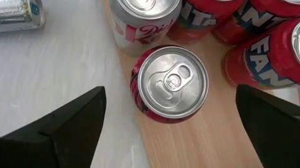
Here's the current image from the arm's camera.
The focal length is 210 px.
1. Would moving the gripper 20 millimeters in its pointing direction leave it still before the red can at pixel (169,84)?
Yes
